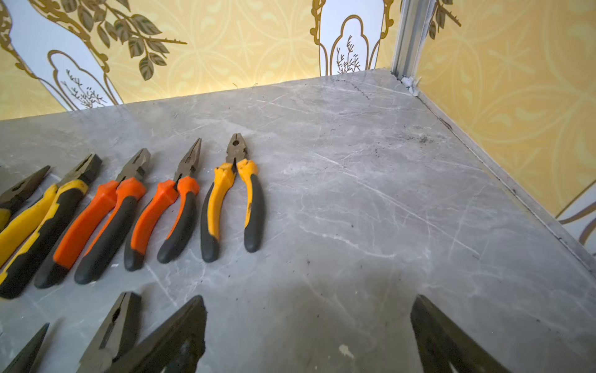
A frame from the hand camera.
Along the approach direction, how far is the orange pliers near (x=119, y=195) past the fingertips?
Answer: 13.6 centimetres
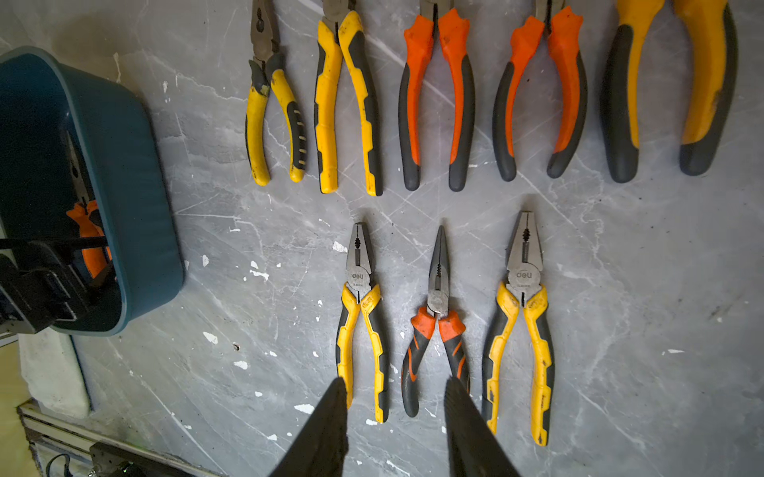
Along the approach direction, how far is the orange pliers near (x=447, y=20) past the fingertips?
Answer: 15.5 centimetres
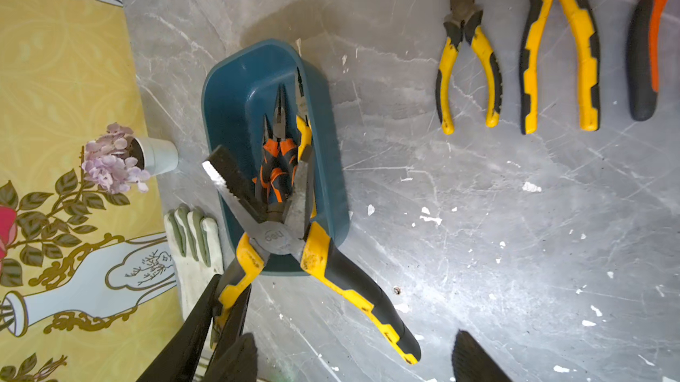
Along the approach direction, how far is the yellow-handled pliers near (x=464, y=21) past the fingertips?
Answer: 22.9 centimetres
